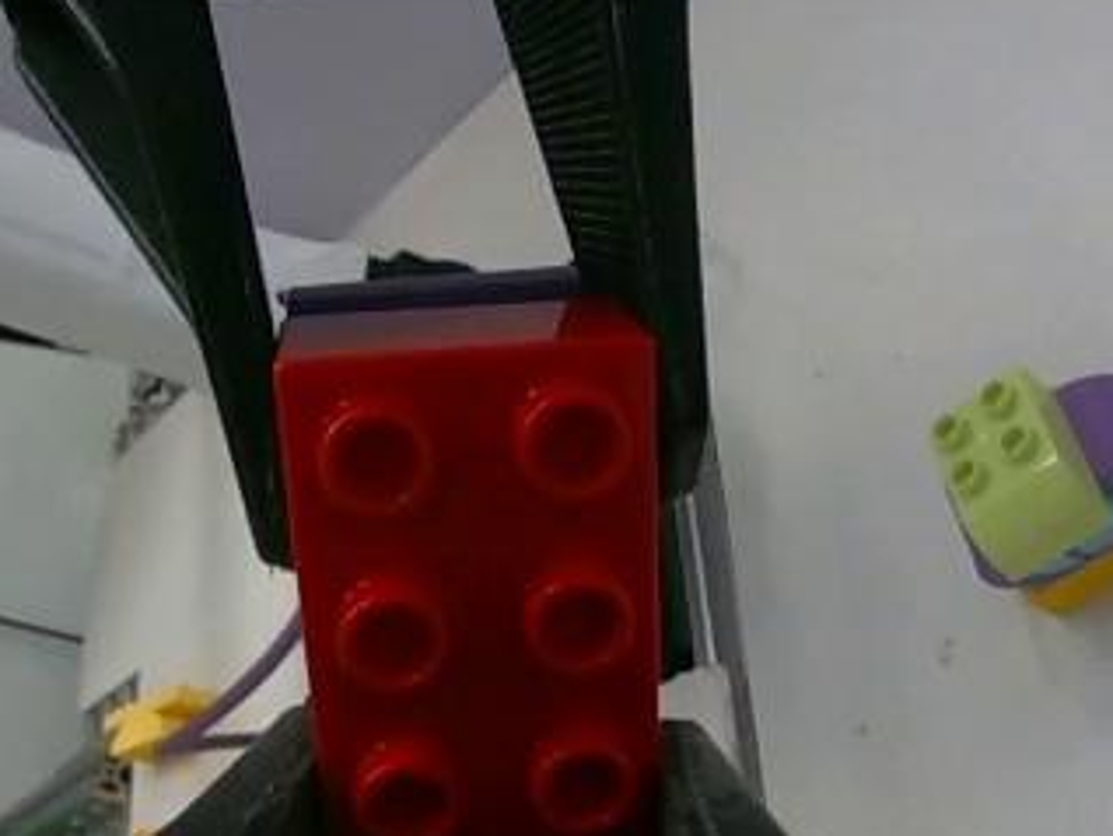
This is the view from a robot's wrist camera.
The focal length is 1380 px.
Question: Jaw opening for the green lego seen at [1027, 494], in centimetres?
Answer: About 3.5 cm.

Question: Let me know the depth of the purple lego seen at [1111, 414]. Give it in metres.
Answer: About 0.370 m.

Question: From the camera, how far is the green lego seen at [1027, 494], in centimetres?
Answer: About 35.8 cm.

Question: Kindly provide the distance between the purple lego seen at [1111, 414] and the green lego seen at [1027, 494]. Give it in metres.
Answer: About 0.038 m.

